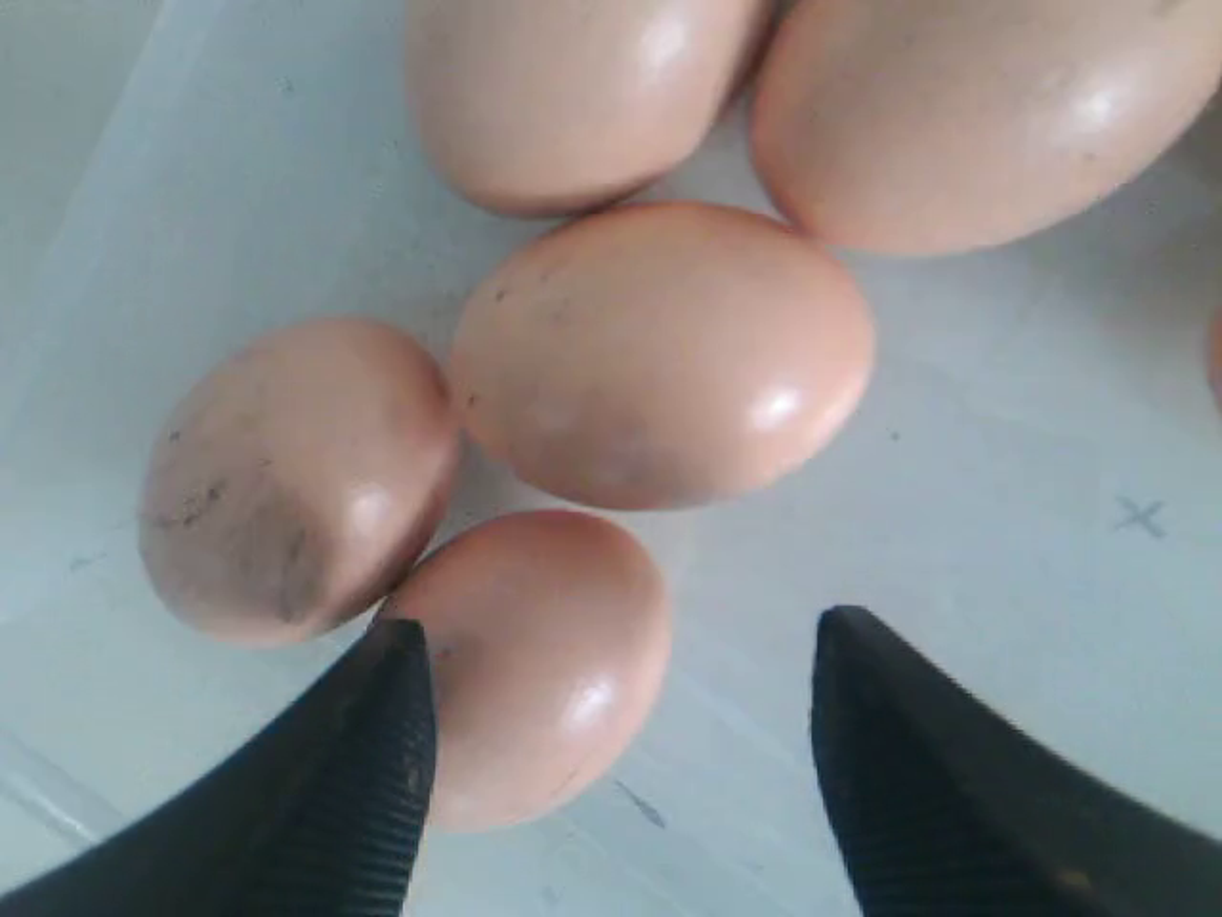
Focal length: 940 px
Width of the brown egg seen at (302, 467) greater than 10 centimetres? True or false?
Answer: False.
Camera-to-brown egg seen at (302, 467) range? A rough figure will do. Write numbers in words.
Answer: Thirteen centimetres.
